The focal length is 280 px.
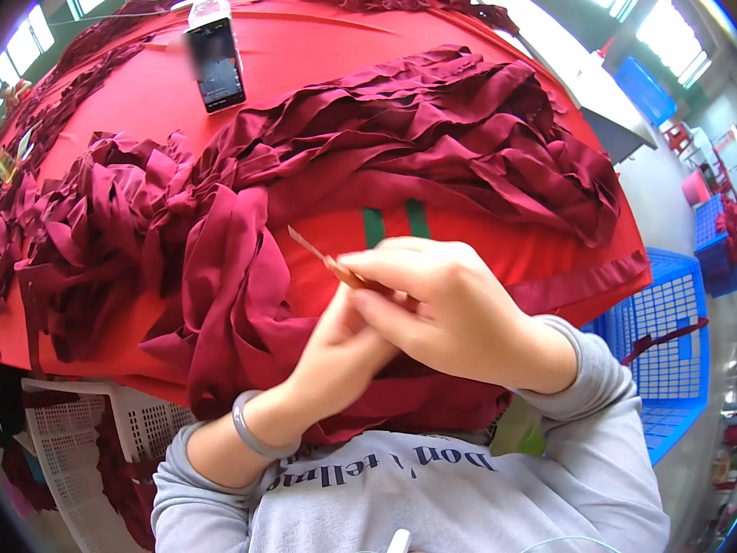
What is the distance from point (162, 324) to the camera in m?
0.242

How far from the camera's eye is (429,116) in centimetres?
31.3

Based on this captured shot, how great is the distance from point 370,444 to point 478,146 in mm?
406

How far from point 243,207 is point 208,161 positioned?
0.122 m

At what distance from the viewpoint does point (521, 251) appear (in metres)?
0.312

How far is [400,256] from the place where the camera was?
150 mm

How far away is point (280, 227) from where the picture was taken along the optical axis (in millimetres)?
298

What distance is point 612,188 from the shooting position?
0.313 metres

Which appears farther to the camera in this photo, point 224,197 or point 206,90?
point 206,90

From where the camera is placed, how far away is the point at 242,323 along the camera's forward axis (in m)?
0.227

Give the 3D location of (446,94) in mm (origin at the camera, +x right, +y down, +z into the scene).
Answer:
(119, -282, 359)

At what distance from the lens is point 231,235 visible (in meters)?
0.230

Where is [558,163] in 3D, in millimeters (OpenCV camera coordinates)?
(293, -177, 341)

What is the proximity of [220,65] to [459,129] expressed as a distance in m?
0.379

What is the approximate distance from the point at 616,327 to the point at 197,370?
1.719 meters

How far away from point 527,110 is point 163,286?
61.3cm

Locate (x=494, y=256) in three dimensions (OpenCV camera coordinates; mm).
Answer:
(149, -24, 310)

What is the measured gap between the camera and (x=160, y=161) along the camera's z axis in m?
0.263

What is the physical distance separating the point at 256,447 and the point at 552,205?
44.6cm
